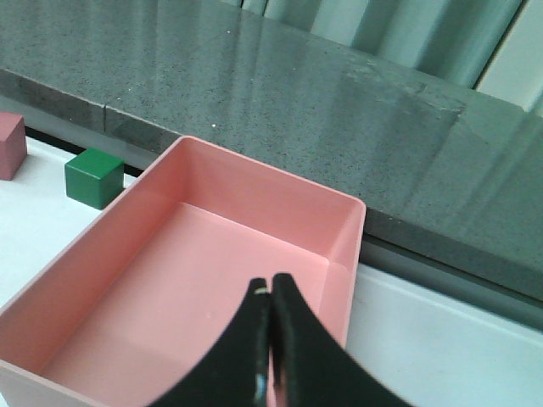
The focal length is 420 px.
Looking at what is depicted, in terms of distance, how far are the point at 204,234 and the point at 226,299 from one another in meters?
0.100

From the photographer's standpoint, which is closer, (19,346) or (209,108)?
(19,346)

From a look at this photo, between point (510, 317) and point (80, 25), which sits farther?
point (80, 25)

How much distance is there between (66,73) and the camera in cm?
56.5

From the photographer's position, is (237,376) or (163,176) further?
(163,176)

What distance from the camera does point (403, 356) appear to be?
18.38 inches

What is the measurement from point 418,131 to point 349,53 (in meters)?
0.334

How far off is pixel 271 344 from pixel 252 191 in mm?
433

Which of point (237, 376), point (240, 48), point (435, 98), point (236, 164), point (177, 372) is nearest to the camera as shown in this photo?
point (237, 376)

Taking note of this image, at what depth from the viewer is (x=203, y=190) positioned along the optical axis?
0.543 m

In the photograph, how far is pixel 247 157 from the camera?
0.504 meters

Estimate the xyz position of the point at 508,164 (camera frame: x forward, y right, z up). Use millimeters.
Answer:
(717, 408, 51)

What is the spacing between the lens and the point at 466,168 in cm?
66.3

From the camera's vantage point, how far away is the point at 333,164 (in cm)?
56.6

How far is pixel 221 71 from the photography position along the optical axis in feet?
2.315

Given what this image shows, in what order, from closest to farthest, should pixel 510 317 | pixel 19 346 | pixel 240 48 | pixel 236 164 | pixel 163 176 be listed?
pixel 19 346 → pixel 163 176 → pixel 236 164 → pixel 510 317 → pixel 240 48

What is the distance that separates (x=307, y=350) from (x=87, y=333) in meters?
0.372

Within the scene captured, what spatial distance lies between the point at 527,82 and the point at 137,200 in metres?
0.938

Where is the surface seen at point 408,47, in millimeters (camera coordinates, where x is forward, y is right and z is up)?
(1020, 339, 356)

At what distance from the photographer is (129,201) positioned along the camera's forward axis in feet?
1.361

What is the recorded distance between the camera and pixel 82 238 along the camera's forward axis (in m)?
0.355

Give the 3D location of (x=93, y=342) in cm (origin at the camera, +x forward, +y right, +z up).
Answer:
(38.5, -16.0, -13.6)

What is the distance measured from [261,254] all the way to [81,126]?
295 millimetres
